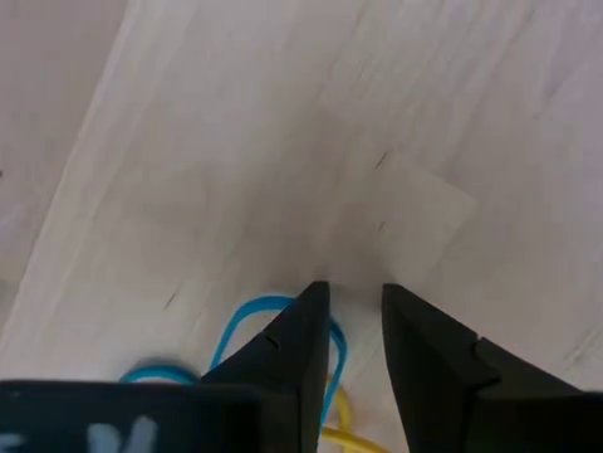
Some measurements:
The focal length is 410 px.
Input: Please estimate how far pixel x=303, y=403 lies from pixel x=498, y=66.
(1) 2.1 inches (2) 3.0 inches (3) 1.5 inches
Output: (2) 3.0 inches
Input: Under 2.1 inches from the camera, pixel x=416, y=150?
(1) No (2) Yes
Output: (1) No
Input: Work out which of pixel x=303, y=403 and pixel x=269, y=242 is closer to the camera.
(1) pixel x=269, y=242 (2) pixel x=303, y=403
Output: (2) pixel x=303, y=403
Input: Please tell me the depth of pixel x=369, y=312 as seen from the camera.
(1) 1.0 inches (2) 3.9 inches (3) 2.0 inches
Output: (2) 3.9 inches
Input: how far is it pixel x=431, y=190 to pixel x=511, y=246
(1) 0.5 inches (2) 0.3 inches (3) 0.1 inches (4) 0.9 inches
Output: (4) 0.9 inches
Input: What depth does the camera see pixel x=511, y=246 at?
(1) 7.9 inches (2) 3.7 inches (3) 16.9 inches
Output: (2) 3.7 inches
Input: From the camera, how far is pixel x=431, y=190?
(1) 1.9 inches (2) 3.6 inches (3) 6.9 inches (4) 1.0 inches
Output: (2) 3.6 inches
